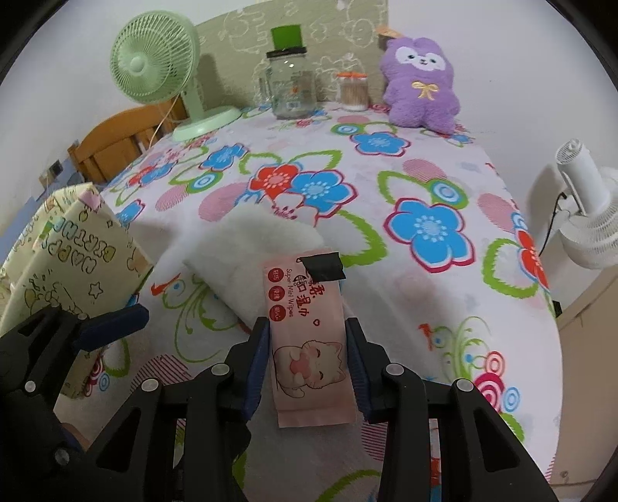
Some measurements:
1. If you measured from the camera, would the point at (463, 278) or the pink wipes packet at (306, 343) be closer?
The pink wipes packet at (306, 343).
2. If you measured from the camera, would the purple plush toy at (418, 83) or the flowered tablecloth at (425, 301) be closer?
The flowered tablecloth.
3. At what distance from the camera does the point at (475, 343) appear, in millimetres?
115mm.
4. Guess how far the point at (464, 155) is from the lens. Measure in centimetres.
25.7cm.
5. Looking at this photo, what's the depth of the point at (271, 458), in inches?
3.6in.
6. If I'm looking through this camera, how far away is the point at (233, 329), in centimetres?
14.2cm.
